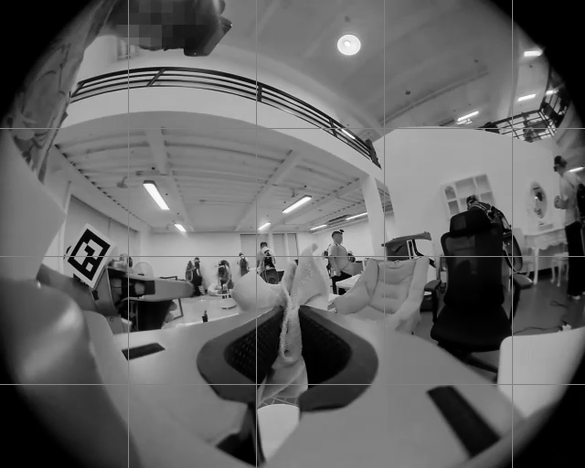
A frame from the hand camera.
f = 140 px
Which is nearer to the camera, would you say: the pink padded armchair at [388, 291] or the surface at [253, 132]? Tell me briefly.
Closer: the pink padded armchair at [388, 291]
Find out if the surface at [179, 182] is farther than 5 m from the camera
no
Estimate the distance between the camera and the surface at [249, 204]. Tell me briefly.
Somewhere near 3.91 m.
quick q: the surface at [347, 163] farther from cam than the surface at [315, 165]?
no
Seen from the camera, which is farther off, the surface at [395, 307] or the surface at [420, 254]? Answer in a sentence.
The surface at [420, 254] lies farther out.
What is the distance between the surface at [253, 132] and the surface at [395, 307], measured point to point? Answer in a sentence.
I'd say 2.24 m.
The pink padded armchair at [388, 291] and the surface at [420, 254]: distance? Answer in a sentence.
That's roughly 0.93 m.
